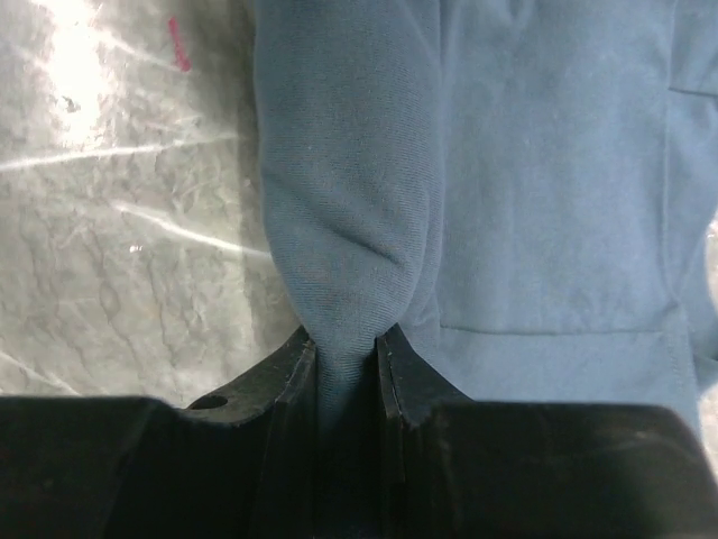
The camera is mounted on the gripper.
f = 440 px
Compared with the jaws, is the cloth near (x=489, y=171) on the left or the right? Right.
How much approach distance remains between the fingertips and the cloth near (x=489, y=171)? 6.3cm.
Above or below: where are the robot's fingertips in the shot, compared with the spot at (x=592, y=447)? Above.
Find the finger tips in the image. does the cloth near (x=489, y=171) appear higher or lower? Higher.
